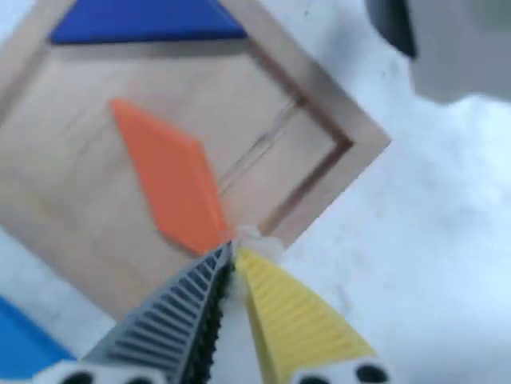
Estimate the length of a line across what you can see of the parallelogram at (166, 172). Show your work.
True span ≈ 2.7 cm
Endpoints: (139, 183), (206, 158)
Span in the image = √((206 - 139)² + (183 - 158)²) = 72 px
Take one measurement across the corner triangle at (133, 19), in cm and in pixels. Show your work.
True span ≈ 5.9 cm
Endpoints: (59, 22), (232, 17)
Span in the image = √((232 - 59)² + (22 - 17)²) = 173 px
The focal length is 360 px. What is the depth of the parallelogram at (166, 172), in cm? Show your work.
Depth = focal length × true span / span in the image = 360 × 2.7 / 72 = 13.5 cm
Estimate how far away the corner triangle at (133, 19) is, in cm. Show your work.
Depth = focal length × true span / span in the image = 360 × 5.9 / 173 = 12.3 cm
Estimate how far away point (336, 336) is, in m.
0.086
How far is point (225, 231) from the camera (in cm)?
13.0
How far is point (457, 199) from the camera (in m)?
0.141
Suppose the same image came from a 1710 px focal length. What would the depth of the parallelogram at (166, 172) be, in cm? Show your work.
Depth = focal length × true span / span in the image = 1710 × 2.7 / 72 = 64.1 cm
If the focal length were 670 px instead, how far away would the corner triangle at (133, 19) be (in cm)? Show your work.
Depth = focal length × true span / span in the image = 670 × 5.9 / 173 = 22.8 cm
